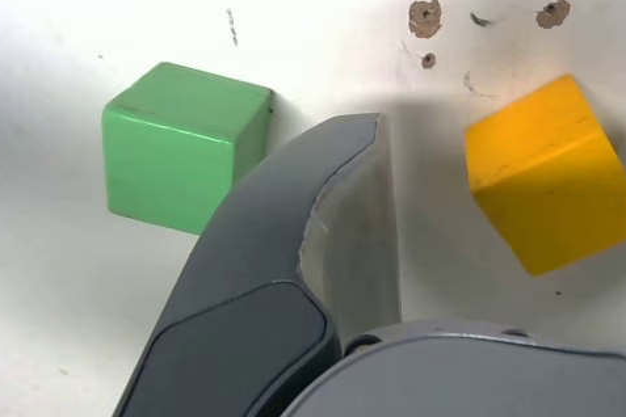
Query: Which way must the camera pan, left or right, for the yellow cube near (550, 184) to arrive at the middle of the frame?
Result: right
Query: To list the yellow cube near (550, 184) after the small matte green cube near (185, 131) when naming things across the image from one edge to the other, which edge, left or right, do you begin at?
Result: left
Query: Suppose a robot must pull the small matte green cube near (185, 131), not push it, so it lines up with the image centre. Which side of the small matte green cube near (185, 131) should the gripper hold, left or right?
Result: right
